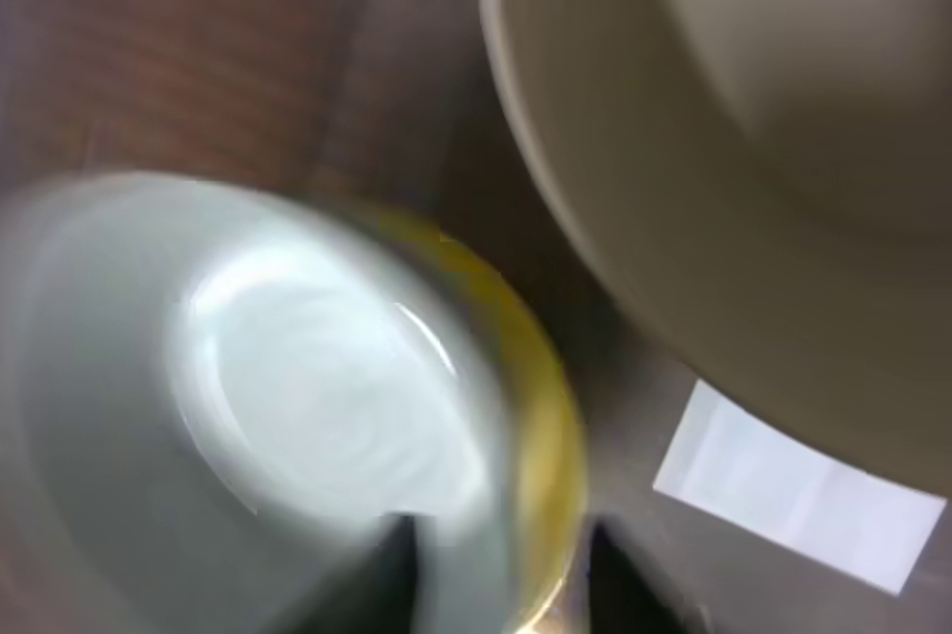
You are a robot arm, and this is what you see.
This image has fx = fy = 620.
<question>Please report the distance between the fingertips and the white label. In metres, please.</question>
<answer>0.120 metres</answer>
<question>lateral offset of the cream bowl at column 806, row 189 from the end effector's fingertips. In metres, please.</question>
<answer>0.082 metres right</answer>
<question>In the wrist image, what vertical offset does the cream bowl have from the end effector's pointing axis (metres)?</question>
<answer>0.039 metres up</answer>
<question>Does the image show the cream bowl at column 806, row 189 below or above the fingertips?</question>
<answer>above</answer>
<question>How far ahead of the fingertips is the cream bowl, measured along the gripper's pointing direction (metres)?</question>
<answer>0.093 metres</answer>
